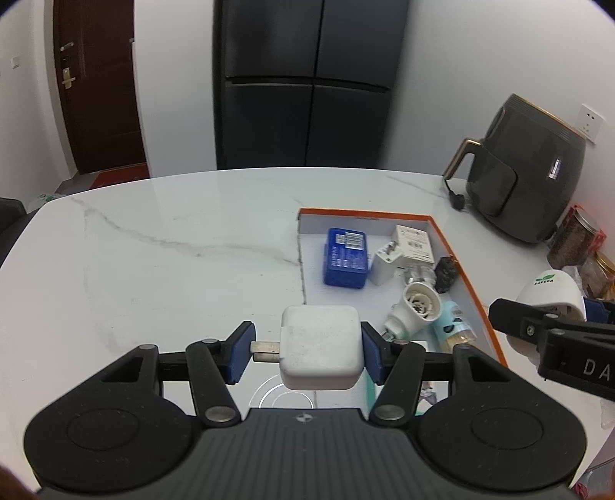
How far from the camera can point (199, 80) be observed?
3.244ft

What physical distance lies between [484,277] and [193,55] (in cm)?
127.5

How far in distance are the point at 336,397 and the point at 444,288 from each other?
232 millimetres

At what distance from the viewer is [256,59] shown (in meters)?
1.01

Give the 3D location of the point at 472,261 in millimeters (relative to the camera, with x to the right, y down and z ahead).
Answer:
(307, -4, 469)

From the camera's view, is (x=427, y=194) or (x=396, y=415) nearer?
(x=396, y=415)

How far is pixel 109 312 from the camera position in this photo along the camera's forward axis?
1.055 ft

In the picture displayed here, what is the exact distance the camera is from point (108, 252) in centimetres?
39.8

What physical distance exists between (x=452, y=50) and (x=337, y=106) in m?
0.63

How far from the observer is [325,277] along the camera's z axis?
38.9 centimetres

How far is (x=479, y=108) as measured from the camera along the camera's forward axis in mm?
780

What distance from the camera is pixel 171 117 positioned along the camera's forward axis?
107.5 centimetres

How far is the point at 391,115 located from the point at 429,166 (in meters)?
0.42

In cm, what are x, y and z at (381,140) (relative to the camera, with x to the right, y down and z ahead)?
(40.9, -66.2, 141.2)

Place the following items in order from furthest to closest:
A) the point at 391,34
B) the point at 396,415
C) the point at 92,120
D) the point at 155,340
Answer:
1. the point at 92,120
2. the point at 391,34
3. the point at 155,340
4. the point at 396,415

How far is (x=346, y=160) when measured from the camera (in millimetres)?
1470

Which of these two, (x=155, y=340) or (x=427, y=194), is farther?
(x=427, y=194)

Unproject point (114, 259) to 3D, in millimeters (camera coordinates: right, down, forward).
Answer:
(-309, -7, 389)

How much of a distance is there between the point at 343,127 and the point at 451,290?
117.7 centimetres

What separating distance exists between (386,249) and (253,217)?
238mm

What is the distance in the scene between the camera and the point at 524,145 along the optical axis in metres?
0.42

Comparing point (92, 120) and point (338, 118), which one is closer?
point (338, 118)

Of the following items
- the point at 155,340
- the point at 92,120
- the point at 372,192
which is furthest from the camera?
the point at 92,120
